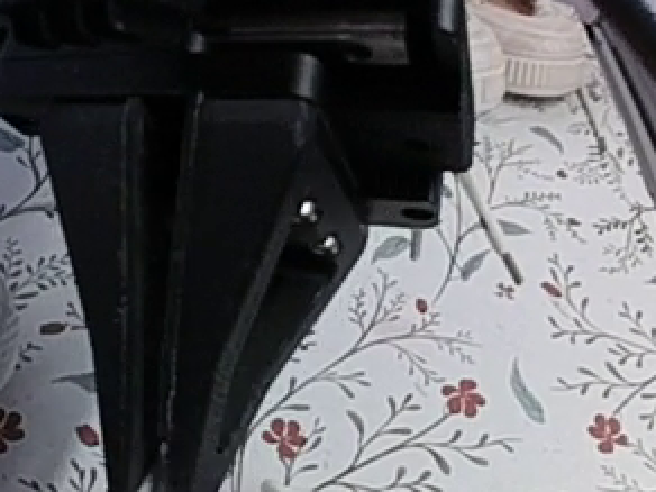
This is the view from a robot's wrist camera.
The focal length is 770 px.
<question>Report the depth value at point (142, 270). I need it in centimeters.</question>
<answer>approximately 13.5 centimeters</answer>
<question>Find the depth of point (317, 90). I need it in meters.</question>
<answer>approximately 0.131 meters</answer>
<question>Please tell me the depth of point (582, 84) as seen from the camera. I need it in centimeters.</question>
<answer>approximately 52.7 centimeters</answer>
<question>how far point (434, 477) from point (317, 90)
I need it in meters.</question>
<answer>approximately 0.171 meters</answer>
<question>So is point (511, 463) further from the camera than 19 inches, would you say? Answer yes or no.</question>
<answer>no</answer>
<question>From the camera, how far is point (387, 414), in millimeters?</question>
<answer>approximately 274 millimeters</answer>
